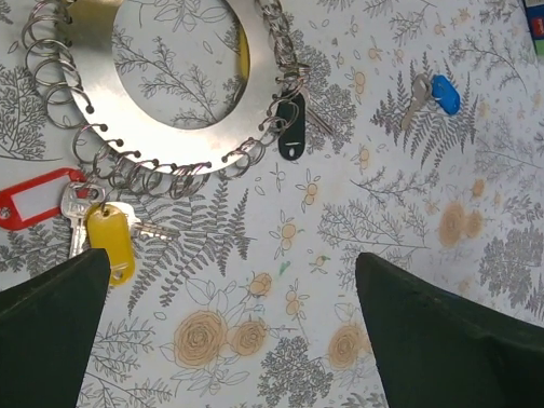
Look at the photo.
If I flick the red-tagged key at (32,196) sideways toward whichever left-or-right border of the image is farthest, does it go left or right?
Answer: right
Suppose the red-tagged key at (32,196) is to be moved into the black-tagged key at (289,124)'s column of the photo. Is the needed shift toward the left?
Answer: no
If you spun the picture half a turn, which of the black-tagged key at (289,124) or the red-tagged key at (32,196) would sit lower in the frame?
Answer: the black-tagged key
